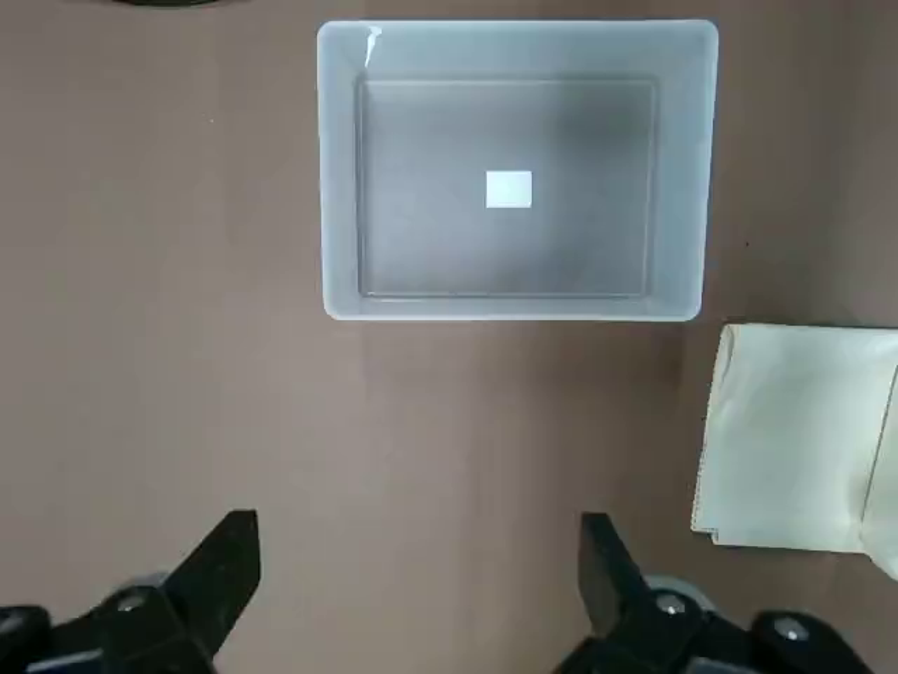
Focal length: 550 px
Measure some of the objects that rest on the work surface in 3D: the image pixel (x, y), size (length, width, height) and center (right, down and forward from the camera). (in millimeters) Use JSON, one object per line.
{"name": "clear plastic bin", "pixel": [470, 169], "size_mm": [323, 242, 102], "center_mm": [58, -139, 500]}

